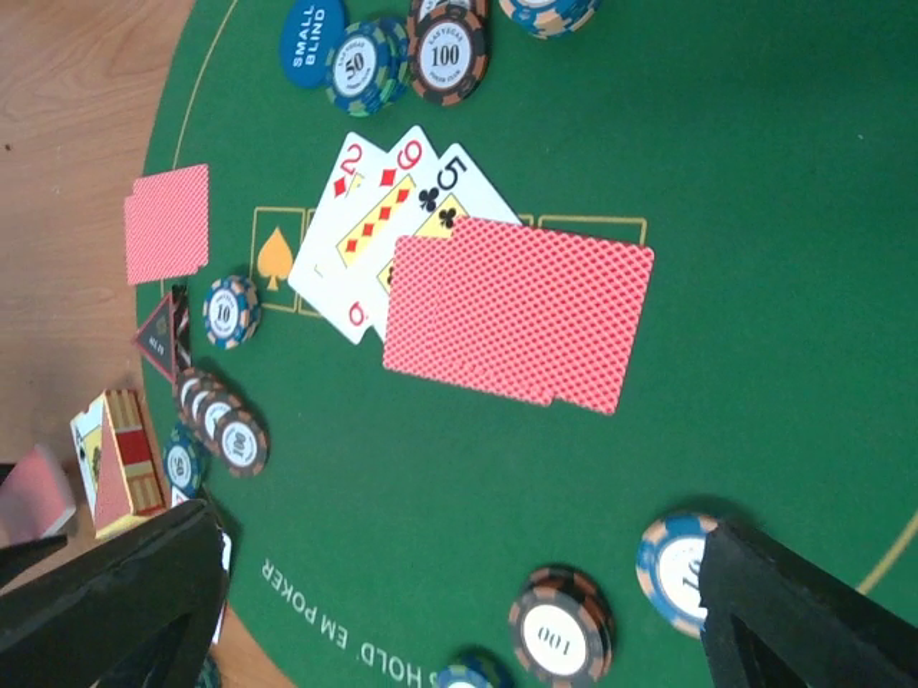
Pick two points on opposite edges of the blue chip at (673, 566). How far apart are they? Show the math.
Physical size ≈ 3.7 cm
Edges: (668, 619), (679, 515)
Apparent size = √((679 - 668)² + (619 - 515)²) = 105 px
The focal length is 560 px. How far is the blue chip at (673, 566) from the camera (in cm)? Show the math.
Depth = focal length · physical size / apparent size = 560 · 3.7 / 105 = 19.7 cm
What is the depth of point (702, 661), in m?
0.195
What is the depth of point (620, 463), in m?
0.210
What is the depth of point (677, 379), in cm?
19.7
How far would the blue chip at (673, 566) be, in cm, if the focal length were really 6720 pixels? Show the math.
Depth = focal length · physical size / apparent size = 6720 · 3.7 / 105 = 236.8 cm
